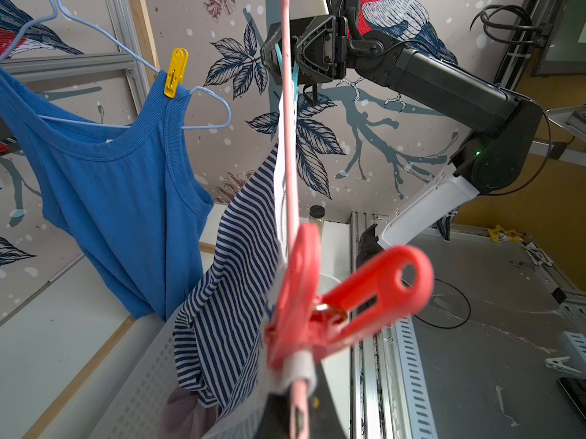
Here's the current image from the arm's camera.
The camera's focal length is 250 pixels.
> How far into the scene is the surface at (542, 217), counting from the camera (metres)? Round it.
Close to 0.77 metres.
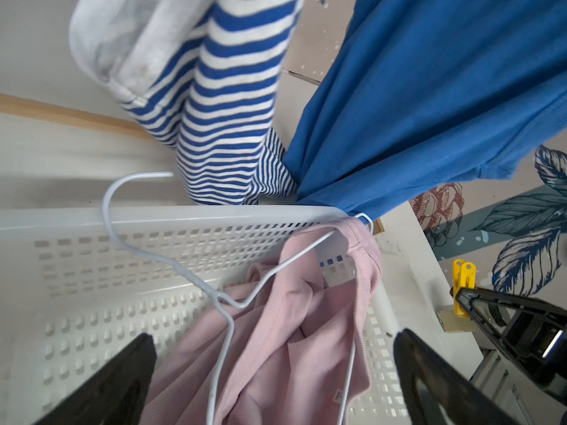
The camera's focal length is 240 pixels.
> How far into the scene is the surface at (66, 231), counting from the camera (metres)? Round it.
Close to 0.14 metres.
